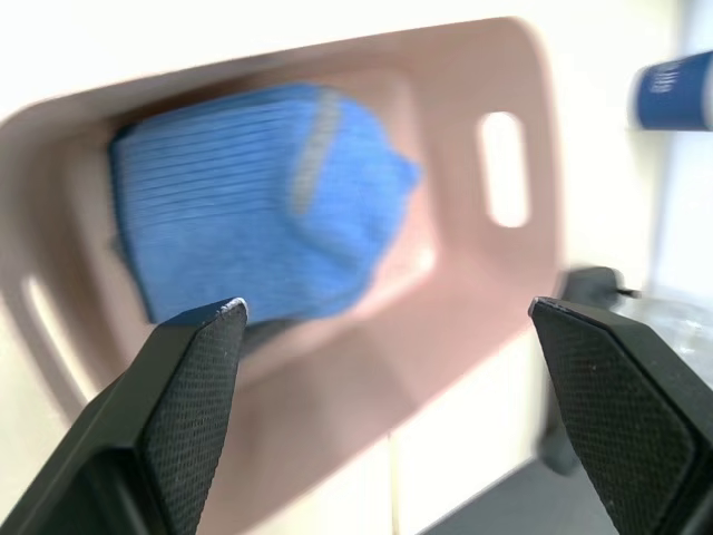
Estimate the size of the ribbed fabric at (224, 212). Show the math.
Actual size ≈ 12.0 cm
Edges: (119, 228), (413, 184)
Size in the image = √((413 − 119)² + (228 − 184)²) = 297 px
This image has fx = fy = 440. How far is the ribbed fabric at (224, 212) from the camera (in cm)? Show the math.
Depth = focal length × actual size ÷ size in the image = 440 × 12.0 ÷ 297 = 17.8 cm
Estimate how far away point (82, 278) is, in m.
0.184
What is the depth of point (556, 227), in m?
0.247
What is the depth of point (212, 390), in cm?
7.9
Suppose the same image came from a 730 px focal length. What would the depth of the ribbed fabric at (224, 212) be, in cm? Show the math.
Depth = focal length × actual size ÷ size in the image = 730 × 12.0 ÷ 297 = 29.5 cm
